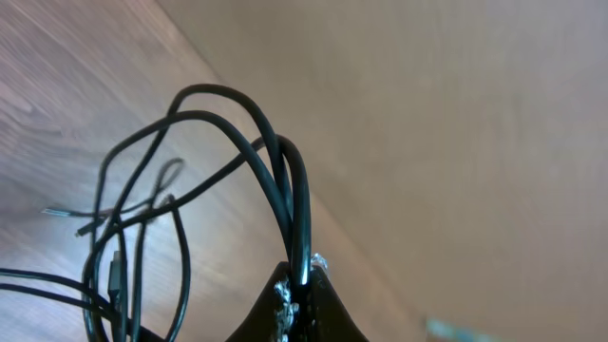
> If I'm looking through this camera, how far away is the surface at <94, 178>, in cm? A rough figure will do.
43 cm
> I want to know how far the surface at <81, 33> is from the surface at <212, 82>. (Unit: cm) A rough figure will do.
20 cm
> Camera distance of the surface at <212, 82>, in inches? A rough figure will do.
23 in
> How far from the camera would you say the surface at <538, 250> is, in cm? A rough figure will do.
52 cm
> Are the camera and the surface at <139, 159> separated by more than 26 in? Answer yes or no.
no
